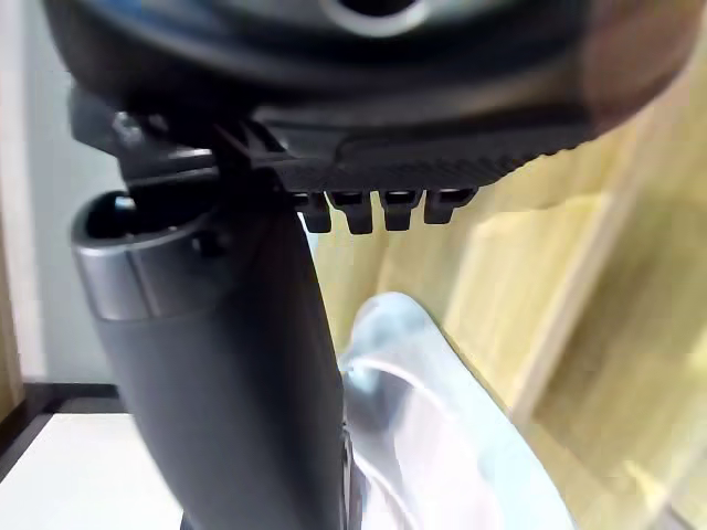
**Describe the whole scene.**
Black mechanical parts fill much of the view, with a row of small square teeth near the middle. Behind them is a pale blue and white object with a rounded tip, in front of a yellowish, wood-like surface. There is a grey area on the left and a white surface at the lower left.

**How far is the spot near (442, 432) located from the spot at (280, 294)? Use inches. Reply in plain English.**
The distance separating the spot near (442, 432) and the spot at (280, 294) is roughly 4.3 inches.

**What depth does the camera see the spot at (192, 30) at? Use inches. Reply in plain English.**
The camera sees the spot at (192, 30) at a depth of 1.5 inches.

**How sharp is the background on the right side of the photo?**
Blurry and soft

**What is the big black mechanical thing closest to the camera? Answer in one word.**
Gripper

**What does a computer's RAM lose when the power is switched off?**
The data stored in it

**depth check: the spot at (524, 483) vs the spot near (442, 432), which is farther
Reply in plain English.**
Comparing how far the spot at (524, 483) and the spot near (442, 432) are from the camera, the farther is the spot near (442, 432).

